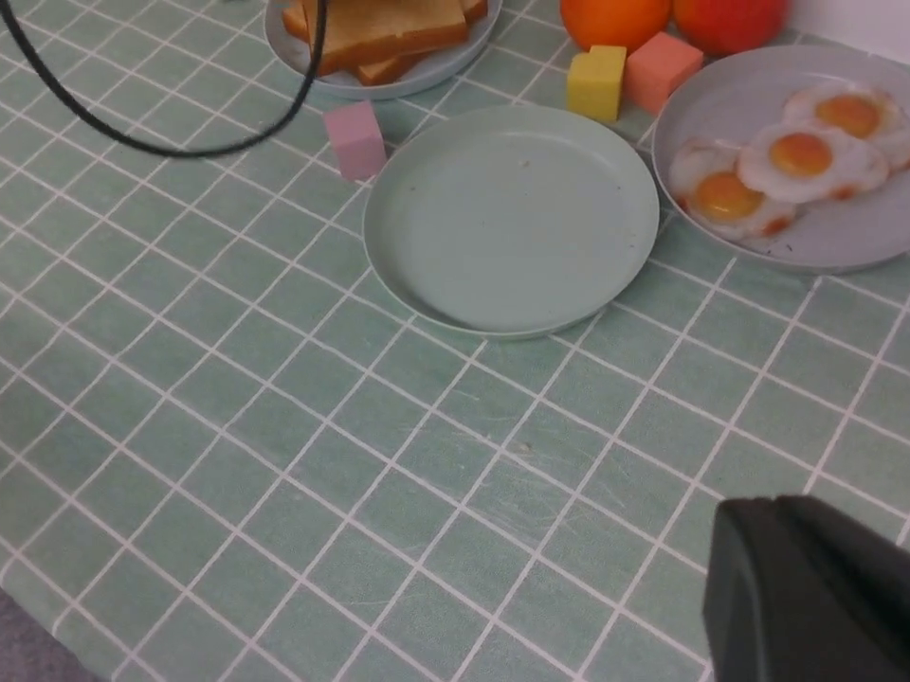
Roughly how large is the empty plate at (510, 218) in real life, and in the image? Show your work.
True size ≈ 18.7 cm
Edge pixels: (368, 193), (653, 244)
Apparent size = √((653 − 368)² + (244 − 193)²) = 290 px
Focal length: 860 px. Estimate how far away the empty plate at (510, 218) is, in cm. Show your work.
Depth = focal length × true size / apparent size = 860 × 18.7 / 290 = 55.5 cm
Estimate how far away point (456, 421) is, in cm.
49.3
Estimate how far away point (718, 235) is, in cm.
52.6
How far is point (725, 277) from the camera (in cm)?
52.0
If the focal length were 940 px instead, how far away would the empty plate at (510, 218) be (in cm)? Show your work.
Depth = focal length × true size / apparent size = 940 × 18.7 / 290 = 60.6 cm
